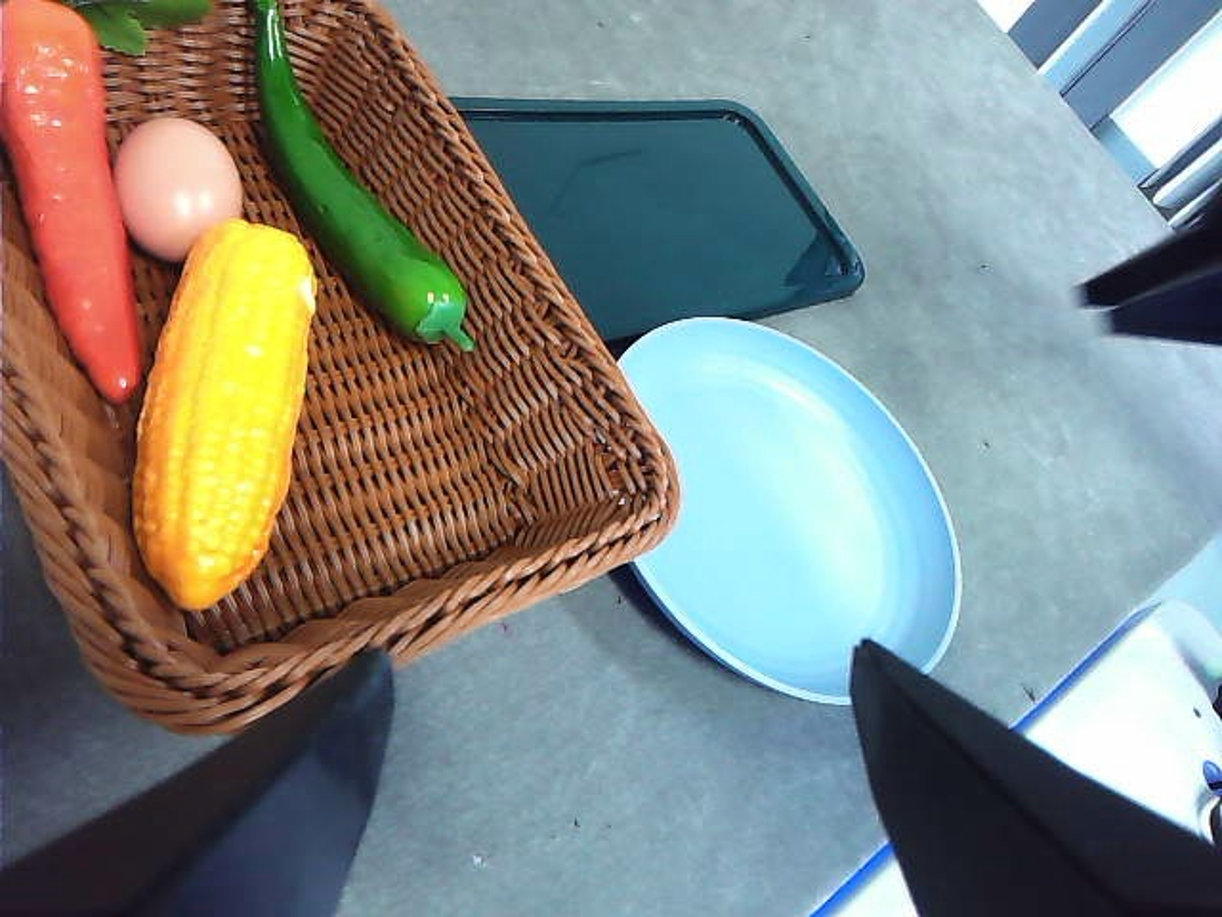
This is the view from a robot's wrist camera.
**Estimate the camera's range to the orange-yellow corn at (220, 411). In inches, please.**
I'd estimate 10.5 inches.

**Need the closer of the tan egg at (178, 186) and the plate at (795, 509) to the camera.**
The tan egg, I think.

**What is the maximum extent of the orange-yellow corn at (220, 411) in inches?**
Somewhere around 5.2 inches.

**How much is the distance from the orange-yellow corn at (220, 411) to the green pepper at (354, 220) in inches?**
Around 4.7 inches.

